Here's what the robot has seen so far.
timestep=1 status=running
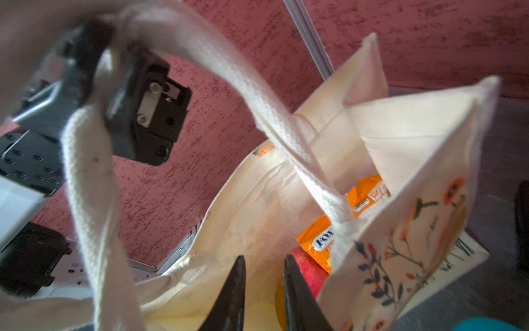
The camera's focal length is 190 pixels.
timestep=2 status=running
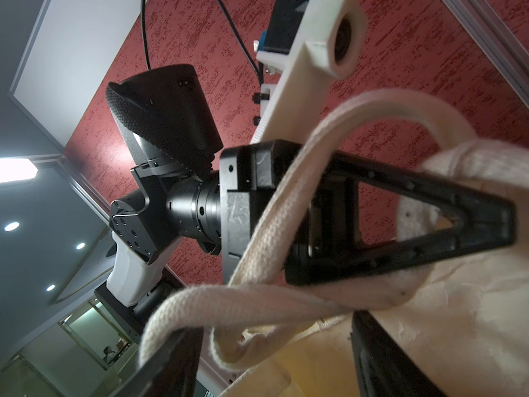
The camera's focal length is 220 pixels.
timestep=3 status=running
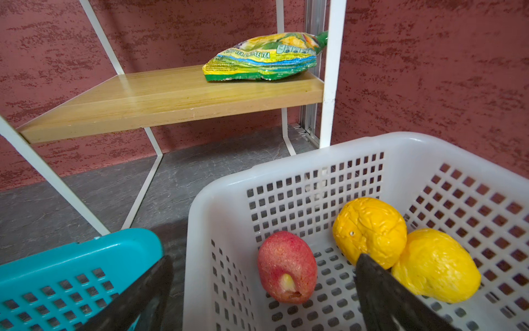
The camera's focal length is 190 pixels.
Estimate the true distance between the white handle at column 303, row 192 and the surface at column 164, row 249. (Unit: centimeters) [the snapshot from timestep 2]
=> 15.4 centimetres.
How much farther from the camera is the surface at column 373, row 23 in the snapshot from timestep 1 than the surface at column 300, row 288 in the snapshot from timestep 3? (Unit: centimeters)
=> 27.8 centimetres.
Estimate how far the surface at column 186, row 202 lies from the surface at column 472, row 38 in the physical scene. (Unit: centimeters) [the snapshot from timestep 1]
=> 83.2 centimetres.
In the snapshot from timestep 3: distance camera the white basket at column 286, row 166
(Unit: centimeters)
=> 19.0 centimetres.
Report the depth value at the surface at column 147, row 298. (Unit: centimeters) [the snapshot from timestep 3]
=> 7.7 centimetres.
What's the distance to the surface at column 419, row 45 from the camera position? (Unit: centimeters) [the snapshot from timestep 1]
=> 39.4 centimetres.
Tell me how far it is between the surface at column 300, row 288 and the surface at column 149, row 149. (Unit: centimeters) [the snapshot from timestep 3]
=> 42.4 centimetres.
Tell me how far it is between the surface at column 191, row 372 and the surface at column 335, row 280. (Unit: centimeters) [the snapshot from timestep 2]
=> 6.6 centimetres.
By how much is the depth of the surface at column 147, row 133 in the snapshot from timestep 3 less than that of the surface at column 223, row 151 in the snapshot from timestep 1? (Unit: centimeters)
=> 30.1 centimetres.
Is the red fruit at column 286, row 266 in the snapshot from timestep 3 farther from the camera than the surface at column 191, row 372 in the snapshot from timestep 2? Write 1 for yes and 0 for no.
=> 1
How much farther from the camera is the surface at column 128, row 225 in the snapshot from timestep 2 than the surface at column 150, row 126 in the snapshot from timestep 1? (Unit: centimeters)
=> 6.4 centimetres.
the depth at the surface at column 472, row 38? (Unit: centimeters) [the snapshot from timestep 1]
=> 31.9 centimetres.
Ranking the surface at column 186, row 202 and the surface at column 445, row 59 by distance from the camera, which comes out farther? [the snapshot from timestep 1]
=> The surface at column 186, row 202.
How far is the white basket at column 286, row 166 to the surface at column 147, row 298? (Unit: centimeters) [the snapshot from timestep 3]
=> 14.3 centimetres.
